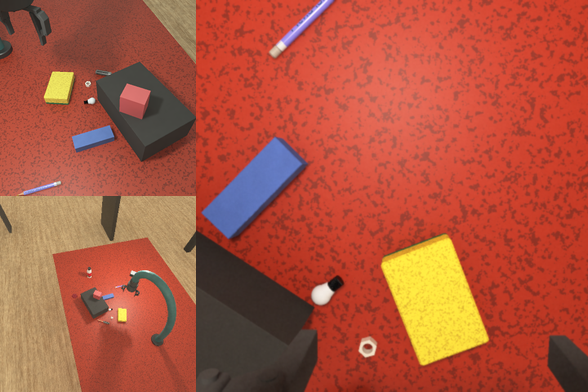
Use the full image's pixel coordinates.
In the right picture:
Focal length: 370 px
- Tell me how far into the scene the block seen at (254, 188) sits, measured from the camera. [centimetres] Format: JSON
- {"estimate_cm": 34.5}
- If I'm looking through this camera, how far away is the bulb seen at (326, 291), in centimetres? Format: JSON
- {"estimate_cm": 35.8}
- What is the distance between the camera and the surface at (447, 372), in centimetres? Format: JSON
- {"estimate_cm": 37.9}
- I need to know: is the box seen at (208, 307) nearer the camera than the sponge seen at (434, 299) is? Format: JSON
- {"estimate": true}
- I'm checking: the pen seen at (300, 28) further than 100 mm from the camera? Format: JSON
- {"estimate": true}
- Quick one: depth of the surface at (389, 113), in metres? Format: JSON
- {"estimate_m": 0.359}
